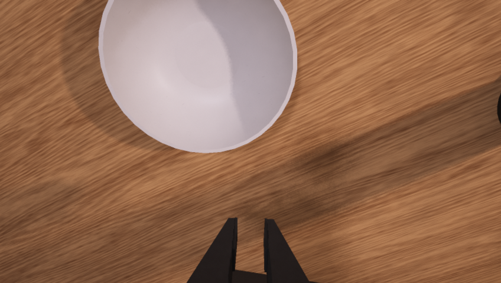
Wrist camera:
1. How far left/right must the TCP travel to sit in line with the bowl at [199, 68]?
Left by 4.8 cm.
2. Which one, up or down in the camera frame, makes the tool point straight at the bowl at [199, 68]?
Up.
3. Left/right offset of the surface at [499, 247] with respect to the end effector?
Right by 30.7 cm.
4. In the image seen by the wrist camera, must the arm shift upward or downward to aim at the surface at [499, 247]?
Down.
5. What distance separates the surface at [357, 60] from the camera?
~24.9 cm.
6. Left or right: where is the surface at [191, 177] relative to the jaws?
Left.
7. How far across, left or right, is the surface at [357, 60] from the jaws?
Right by 9.1 cm.
